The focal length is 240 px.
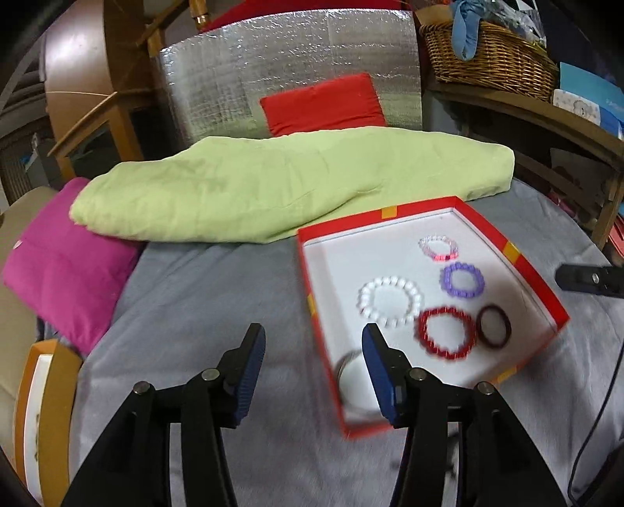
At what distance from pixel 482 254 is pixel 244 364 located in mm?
318

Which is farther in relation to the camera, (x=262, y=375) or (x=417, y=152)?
(x=417, y=152)

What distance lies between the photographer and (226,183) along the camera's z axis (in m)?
0.351

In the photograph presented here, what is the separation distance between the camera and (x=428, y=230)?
315 mm

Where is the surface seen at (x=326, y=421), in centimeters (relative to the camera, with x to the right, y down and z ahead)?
(1.2, 12.8, 16.9)

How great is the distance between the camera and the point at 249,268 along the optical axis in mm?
328

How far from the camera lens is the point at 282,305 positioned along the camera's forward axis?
0.272 m

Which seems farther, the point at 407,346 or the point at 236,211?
the point at 236,211

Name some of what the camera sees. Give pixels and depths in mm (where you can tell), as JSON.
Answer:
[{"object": "magenta cushion", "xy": [66, 265]}, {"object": "dark brown bangle", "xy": [494, 326]}, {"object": "folded green cloth", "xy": [273, 187], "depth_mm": 347}, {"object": "white bead bracelet", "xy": [390, 301]}, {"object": "red cushion", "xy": [323, 103], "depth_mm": 679}, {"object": "silvery ring", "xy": [349, 367]}]

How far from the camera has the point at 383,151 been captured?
15.44 inches

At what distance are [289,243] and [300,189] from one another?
0.085m

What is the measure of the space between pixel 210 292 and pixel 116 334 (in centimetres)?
17.9

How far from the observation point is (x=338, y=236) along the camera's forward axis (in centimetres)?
33.9

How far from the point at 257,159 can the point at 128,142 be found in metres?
0.565

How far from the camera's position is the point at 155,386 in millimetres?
205

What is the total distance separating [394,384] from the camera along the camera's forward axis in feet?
0.239

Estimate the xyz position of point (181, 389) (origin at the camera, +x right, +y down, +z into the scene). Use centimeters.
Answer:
(-4.7, 4.4, 6.9)

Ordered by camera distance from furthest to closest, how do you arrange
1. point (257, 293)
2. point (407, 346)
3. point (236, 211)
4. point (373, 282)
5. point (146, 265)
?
point (146, 265) > point (236, 211) > point (257, 293) > point (373, 282) > point (407, 346)
